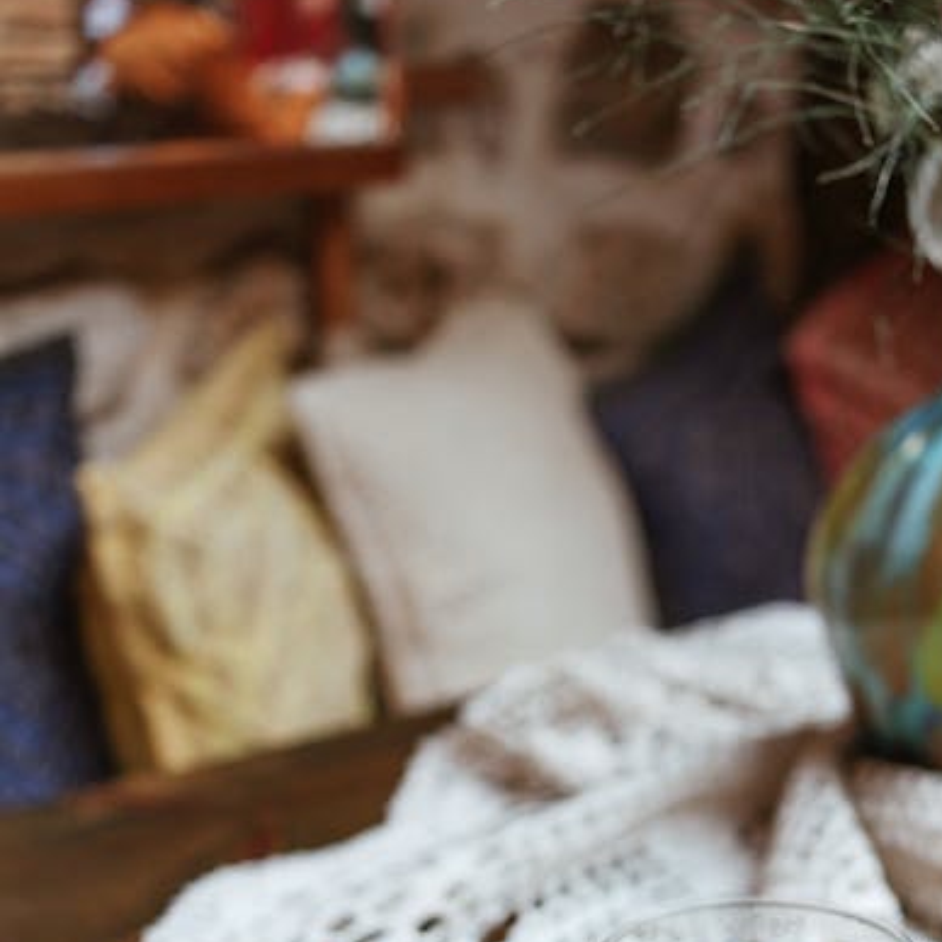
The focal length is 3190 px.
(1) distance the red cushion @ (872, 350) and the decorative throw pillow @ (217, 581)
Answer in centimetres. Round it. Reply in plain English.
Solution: The distance of the red cushion @ (872, 350) from the decorative throw pillow @ (217, 581) is about 70cm.
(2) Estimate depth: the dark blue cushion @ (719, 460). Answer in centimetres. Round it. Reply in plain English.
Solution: Looking through the camera, the dark blue cushion @ (719, 460) is about 273cm away.
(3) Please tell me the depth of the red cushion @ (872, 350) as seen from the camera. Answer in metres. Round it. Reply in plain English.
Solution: From where the picture was taken, the red cushion @ (872, 350) is about 2.77m away.
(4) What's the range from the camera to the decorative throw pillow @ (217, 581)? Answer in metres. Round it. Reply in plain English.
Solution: The camera is separated from the decorative throw pillow @ (217, 581) by 2.37m.
